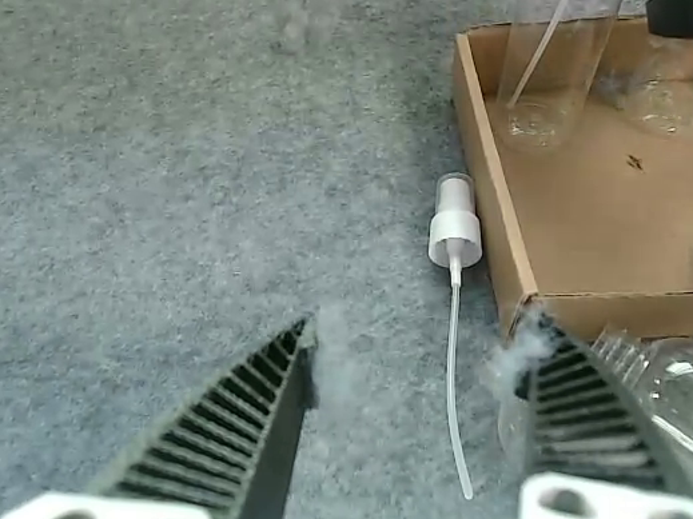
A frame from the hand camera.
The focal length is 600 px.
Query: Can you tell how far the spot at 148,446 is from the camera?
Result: 3.7 in
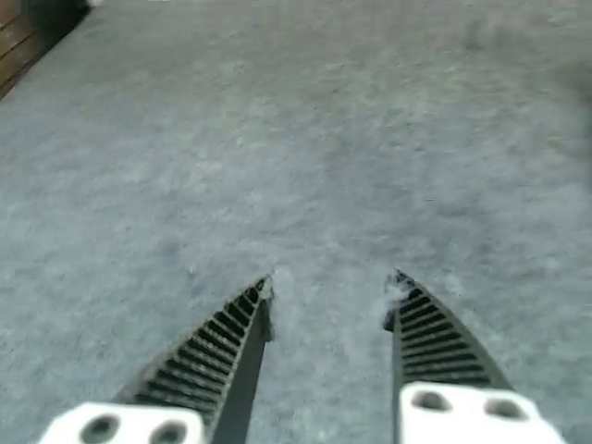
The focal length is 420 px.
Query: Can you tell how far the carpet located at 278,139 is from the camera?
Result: 12.0 in
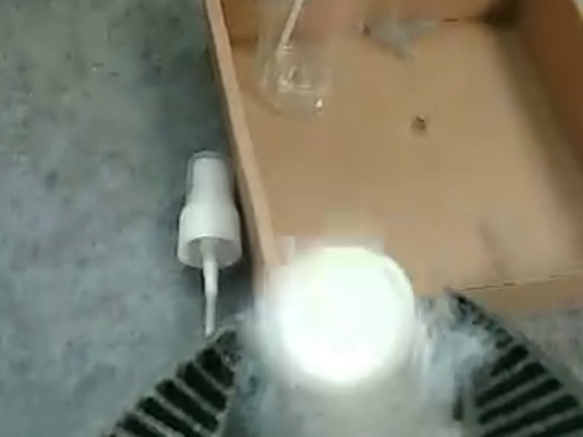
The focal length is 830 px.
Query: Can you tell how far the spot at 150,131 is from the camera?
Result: 16.0 in
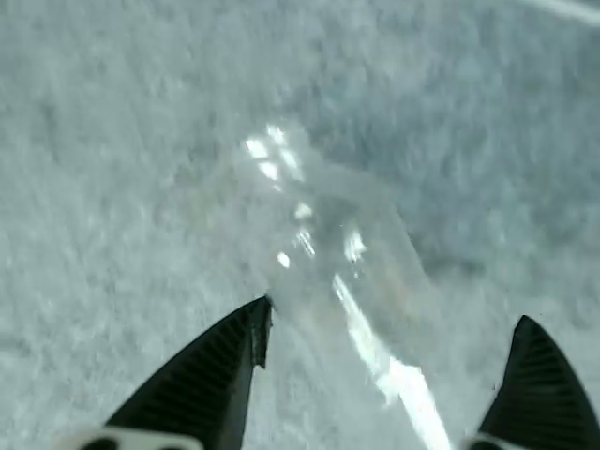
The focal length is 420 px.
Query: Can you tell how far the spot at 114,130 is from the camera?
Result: 5.0 in
